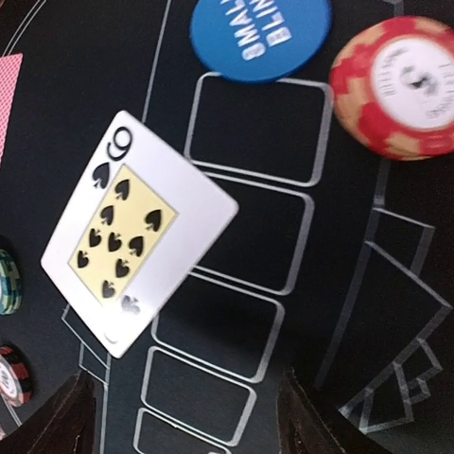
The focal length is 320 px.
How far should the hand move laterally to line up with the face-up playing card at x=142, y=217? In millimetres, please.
17 left
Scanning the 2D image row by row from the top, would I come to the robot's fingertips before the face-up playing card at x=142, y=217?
no
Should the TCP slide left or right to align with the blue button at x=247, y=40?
right
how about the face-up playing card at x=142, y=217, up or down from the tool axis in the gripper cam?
up
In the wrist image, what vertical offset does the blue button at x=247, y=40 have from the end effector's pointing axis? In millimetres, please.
103 up
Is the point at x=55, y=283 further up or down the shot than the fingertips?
up
